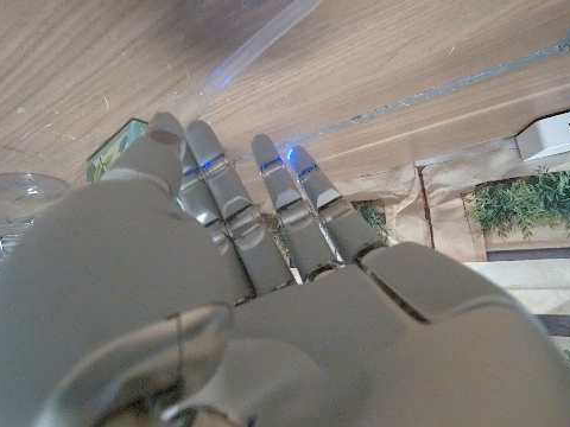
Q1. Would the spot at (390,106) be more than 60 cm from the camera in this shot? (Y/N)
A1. N

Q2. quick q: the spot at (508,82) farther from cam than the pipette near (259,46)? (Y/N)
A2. Y

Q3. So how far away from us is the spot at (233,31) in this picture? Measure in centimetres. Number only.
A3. 16.8

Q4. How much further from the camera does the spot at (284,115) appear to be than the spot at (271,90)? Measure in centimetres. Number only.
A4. 4.3

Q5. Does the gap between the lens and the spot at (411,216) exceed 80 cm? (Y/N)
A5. N

